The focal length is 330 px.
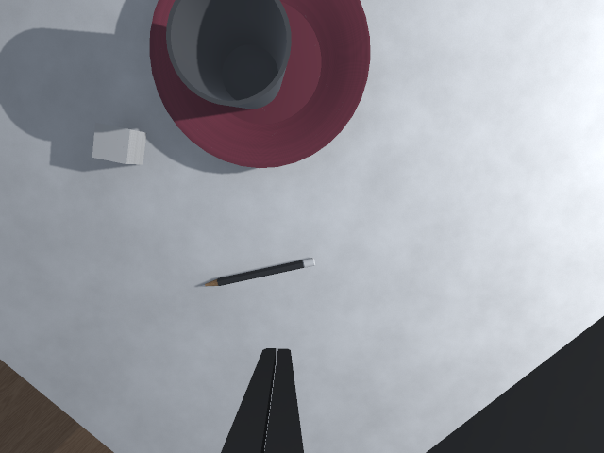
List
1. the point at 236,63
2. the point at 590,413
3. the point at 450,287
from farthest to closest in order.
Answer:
the point at 590,413 > the point at 450,287 > the point at 236,63

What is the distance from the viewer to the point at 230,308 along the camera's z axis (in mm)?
349

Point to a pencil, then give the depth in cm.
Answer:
[262, 272], 33.3 cm

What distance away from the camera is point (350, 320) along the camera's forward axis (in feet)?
1.149

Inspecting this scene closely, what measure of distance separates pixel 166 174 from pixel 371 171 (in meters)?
0.200

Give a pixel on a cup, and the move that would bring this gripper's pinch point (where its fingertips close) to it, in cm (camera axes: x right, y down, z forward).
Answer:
(230,49), offset (-5.3, -20.4, 16.7)

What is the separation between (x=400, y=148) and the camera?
0.318 metres

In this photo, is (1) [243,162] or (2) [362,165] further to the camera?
(2) [362,165]

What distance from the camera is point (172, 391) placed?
368 millimetres

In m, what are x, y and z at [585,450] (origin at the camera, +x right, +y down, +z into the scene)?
(0.396, 0.313, 0.464)

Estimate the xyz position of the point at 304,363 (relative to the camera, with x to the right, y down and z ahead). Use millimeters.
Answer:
(3, 149, 360)

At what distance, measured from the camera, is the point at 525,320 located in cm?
34.8

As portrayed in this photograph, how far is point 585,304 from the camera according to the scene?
34.4 cm

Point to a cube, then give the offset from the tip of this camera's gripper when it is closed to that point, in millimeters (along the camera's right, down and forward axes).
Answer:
[118,144], offset (-151, -119, 166)

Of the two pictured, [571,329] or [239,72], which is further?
[571,329]

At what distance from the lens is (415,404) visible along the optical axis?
0.367 m

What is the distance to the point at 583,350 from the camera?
567mm

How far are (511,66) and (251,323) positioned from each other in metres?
0.353

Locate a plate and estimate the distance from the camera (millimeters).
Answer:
(300, 100), 307 millimeters

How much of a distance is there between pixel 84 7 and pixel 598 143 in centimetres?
49.3

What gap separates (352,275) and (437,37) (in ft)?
0.773
